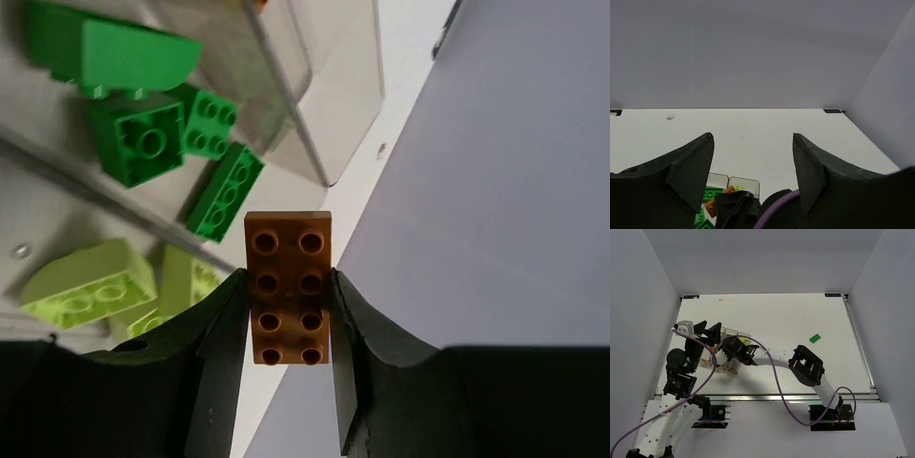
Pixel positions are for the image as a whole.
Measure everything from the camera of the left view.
Tell me if point [542, 190] is farther away than point [209, 301].
=> Yep.
depth of point [406, 252] relative to point [192, 341], how much more
(in mm)
=> 481 mm.
Is point [14, 271] more than 80 mm from where the picture was taken?
=> Yep.
Tell me how far into the scene point [368, 141] sits, measured from the camera. (in mm)
=> 463 mm.
What's the depth to point [124, 151] in mm?
=> 147 mm.
